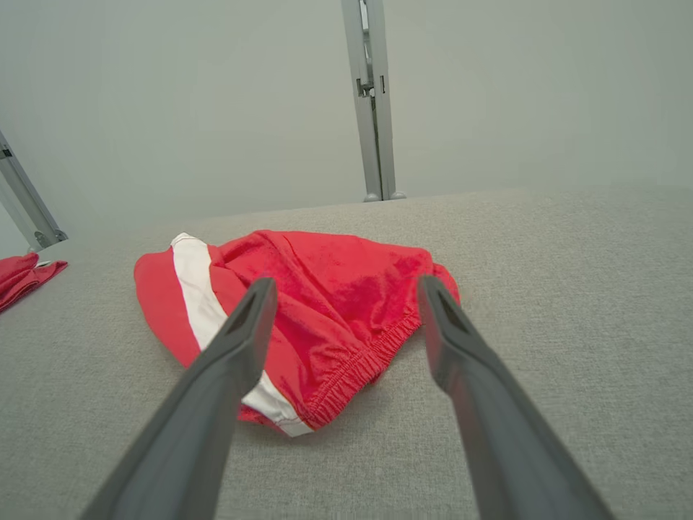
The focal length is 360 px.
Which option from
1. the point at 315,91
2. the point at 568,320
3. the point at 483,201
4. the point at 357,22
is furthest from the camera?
the point at 315,91

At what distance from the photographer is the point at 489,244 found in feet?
1.27

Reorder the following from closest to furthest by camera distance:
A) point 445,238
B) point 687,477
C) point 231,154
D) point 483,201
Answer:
point 687,477
point 445,238
point 483,201
point 231,154

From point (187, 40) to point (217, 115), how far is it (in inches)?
6.45

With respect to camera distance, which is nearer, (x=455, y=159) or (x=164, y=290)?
(x=164, y=290)

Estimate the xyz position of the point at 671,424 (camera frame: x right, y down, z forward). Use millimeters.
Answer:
(196, 99, 214)

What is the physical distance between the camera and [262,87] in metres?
0.79

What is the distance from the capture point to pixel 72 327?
369mm

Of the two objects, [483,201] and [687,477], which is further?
[483,201]

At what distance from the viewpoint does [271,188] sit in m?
0.92

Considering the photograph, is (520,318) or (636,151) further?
(636,151)

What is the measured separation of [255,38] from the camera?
741mm

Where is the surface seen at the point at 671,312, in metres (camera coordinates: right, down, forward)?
(0.253, 0.041, 0.279)

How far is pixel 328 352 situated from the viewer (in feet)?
0.77

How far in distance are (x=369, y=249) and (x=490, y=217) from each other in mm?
190

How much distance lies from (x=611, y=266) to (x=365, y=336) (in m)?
0.24

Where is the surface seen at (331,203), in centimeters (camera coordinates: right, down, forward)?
(-3.9, -14.7, 92.8)

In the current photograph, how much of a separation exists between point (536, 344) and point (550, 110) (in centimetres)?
66.6

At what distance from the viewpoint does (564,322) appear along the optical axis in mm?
286

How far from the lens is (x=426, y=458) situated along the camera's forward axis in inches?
8.65

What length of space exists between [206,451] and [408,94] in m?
0.82

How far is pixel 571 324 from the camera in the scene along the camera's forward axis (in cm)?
28.2

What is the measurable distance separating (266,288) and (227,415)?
39 millimetres
